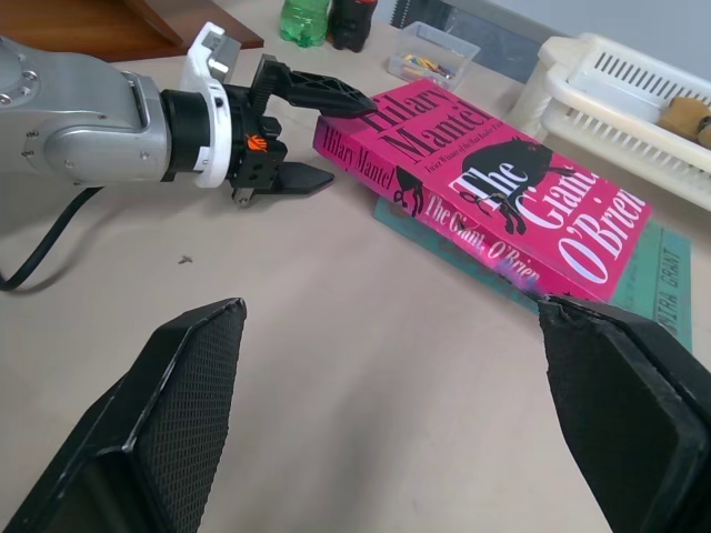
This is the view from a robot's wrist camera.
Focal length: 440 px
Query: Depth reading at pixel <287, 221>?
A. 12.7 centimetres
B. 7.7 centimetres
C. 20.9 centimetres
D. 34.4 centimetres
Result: D.
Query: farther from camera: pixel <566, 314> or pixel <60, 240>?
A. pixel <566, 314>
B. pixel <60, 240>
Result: B.
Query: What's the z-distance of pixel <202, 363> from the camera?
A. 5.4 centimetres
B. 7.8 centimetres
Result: B.
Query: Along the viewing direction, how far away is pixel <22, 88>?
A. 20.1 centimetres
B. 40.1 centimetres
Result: A.
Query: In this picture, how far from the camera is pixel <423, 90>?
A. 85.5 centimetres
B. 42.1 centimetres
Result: B.
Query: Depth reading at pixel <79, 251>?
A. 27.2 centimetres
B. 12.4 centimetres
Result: A.
